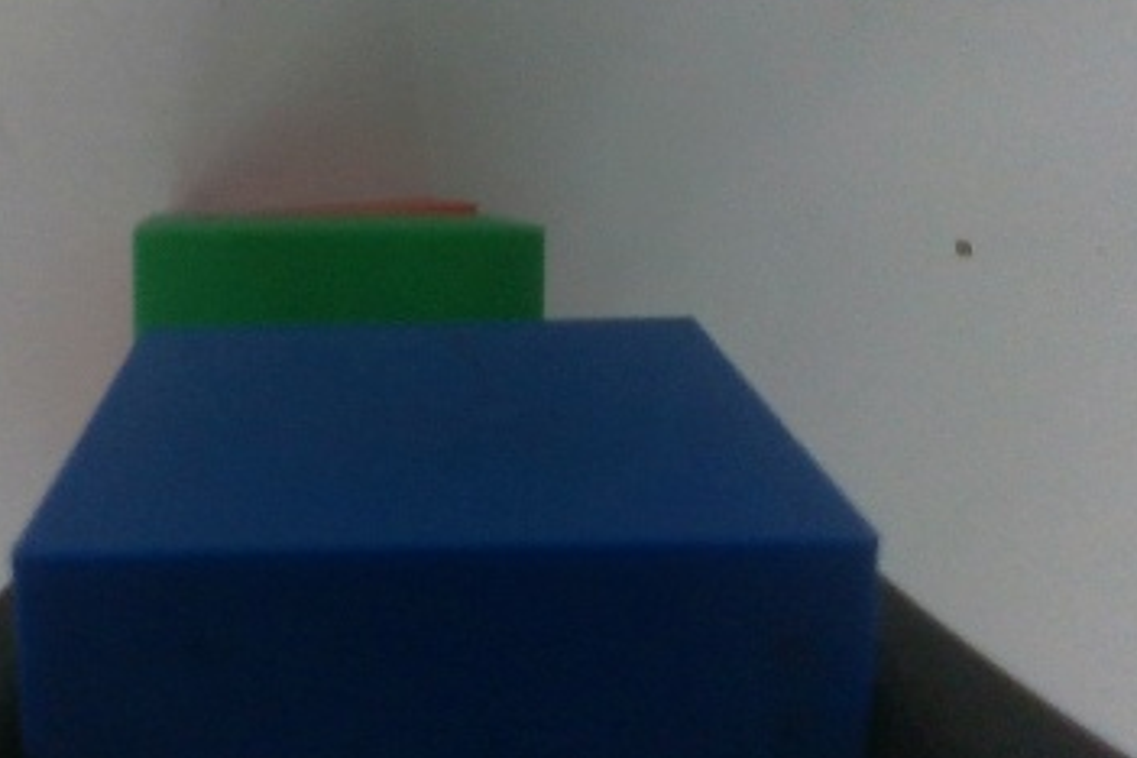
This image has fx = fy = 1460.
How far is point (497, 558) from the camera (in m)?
0.094
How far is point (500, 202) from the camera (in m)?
0.280
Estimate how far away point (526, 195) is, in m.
0.280
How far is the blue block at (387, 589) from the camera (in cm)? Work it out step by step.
Physical span ≈ 5.6 cm
Opposite edges: (14, 589), (872, 589)
Span in pixels = 872 − 14 = 858 px
Depth = focal length × physical span / span in pixels = 1460 × 5.6 / 858 = 9.5 cm
